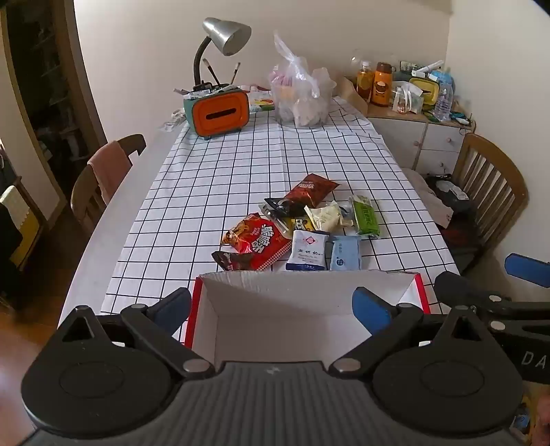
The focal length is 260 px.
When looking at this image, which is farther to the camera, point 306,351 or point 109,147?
point 109,147

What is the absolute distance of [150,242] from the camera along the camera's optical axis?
0.48 metres

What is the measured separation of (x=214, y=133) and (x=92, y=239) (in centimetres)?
48.8

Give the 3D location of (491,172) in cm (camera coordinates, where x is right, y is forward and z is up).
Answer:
(94.6, 79.8, 24.2)

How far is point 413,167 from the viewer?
1.03 m

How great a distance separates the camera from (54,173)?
7.279ft

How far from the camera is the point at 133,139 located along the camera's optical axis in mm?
848

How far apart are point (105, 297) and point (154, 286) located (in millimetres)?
106

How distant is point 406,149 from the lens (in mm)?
966

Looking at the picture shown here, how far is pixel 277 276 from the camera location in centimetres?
30.8

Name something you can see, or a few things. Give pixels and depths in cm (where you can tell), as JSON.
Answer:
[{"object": "clear plastic bag", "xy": [303, 93]}, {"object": "desk lamp", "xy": [223, 36], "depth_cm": 66.9}, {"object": "light blue packet", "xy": [345, 254], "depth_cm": 42.6}, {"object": "cabinet", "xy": [433, 137], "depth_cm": 91.0}, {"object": "brown bag", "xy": [311, 190], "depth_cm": 50.7}, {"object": "white packet", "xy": [308, 250], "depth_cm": 42.7}]

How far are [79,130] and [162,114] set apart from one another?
215.1cm

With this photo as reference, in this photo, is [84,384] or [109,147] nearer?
[84,384]

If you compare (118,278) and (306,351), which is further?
(118,278)

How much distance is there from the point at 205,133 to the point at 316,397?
808 millimetres

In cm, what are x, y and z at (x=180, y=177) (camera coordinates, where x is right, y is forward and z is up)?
(-24.1, 63.5, 13.2)

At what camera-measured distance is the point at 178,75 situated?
0.97 metres

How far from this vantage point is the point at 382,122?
0.88 metres
